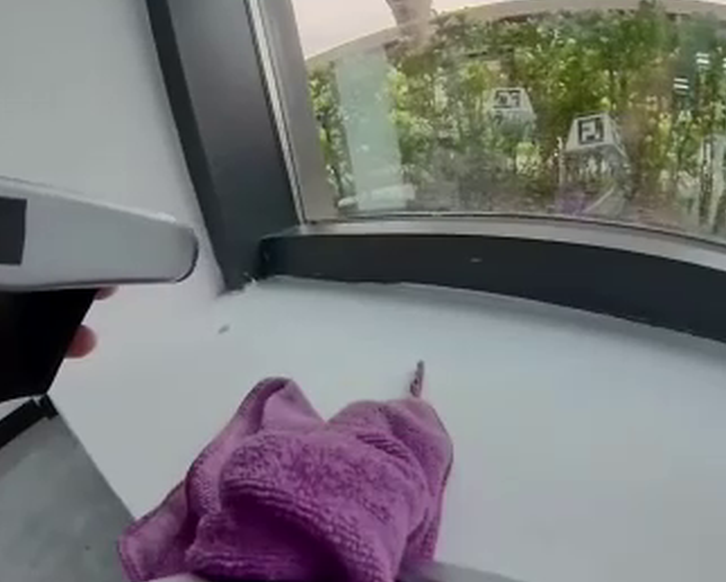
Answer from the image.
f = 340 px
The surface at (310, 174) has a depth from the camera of 47.3cm.
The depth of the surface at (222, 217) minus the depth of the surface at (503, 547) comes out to 28.2cm.
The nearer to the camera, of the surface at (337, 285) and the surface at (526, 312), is the surface at (526, 312).
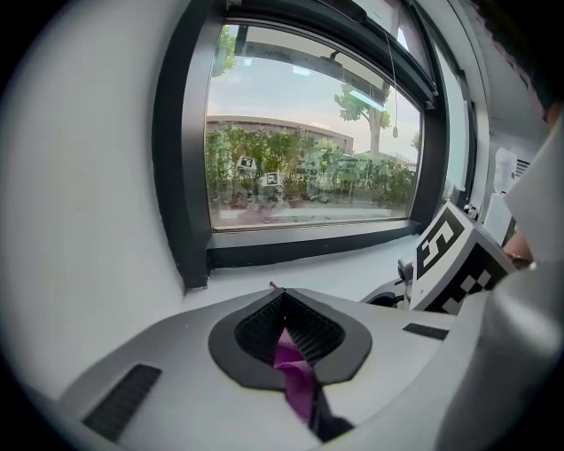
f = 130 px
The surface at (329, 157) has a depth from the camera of 33.3cm.
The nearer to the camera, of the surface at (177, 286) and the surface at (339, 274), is the surface at (177, 286).
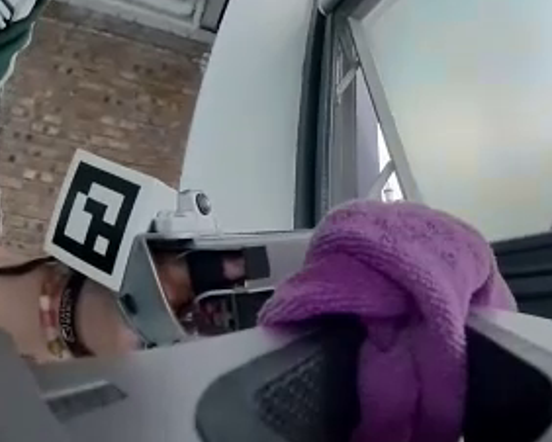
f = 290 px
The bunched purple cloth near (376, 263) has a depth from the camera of 8.4cm.
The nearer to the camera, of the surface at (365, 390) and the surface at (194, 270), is the surface at (365, 390).
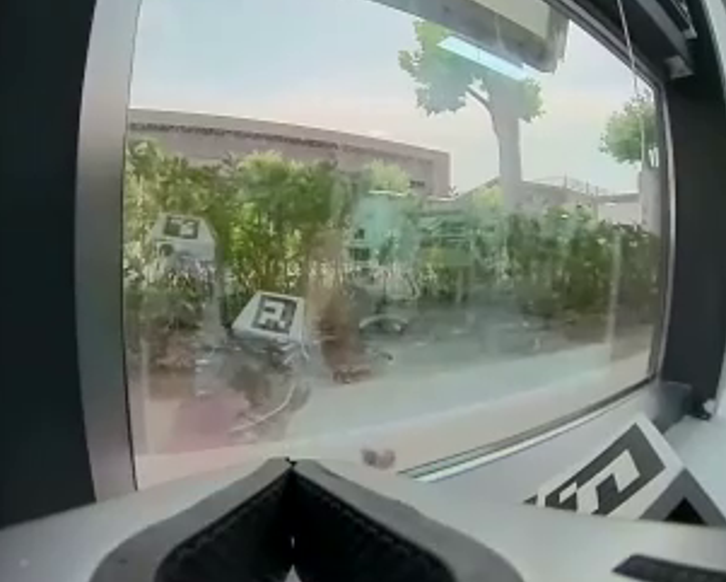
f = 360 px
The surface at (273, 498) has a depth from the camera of 9.0cm.
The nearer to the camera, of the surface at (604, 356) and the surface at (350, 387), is the surface at (350, 387).
